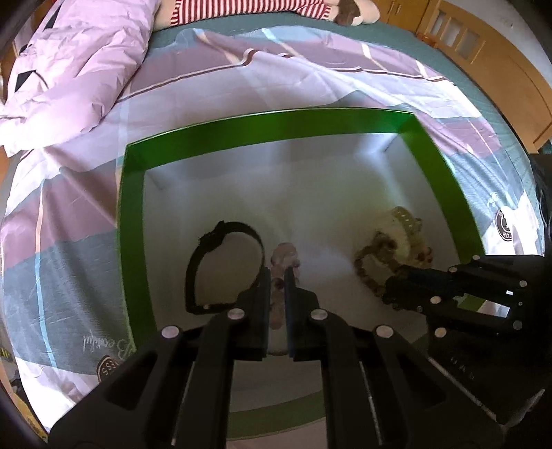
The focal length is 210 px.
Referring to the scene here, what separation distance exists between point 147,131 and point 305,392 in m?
0.337

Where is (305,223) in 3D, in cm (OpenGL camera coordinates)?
(2.7, -0.4, -19.2)

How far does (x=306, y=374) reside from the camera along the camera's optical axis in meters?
0.142

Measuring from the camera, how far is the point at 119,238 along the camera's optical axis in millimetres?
100

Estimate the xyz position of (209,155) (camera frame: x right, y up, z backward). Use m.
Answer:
(-0.056, 0.054, -0.166)

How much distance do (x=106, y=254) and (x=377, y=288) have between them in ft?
0.863

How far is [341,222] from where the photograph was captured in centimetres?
19.6

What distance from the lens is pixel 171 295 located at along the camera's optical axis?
15.6cm

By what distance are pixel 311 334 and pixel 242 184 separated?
0.156 m

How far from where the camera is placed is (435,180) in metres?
0.171

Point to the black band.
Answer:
(221, 266)

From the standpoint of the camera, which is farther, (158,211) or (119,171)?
(119,171)

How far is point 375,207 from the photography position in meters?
0.206

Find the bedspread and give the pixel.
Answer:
(69,214)

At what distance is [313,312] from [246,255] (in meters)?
0.104

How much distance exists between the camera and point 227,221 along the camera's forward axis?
0.186 metres

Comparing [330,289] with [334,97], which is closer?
[330,289]

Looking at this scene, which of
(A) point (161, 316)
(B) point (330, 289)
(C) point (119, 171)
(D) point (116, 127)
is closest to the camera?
(A) point (161, 316)

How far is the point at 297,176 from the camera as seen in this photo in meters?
0.209

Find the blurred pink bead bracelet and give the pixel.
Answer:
(284, 254)
